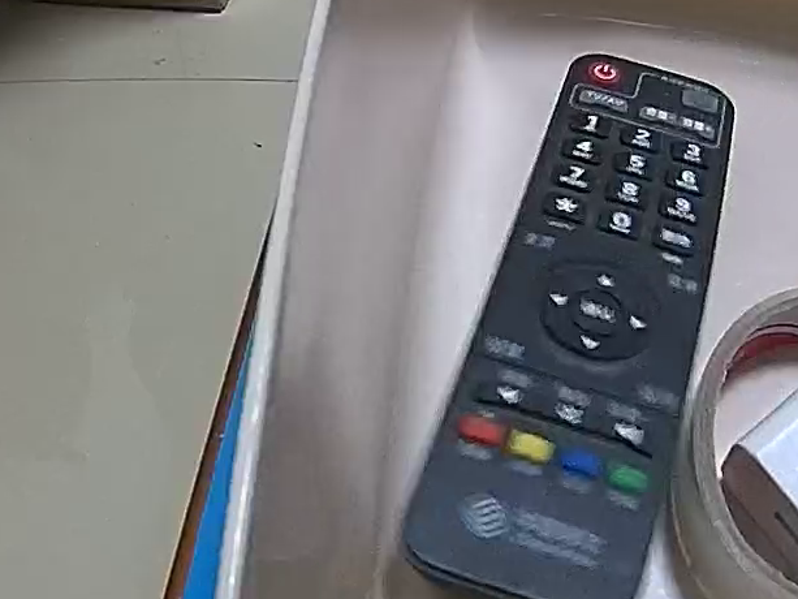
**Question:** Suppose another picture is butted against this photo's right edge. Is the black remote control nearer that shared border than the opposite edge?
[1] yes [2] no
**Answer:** 1

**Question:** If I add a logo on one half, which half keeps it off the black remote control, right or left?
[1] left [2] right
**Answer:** 1

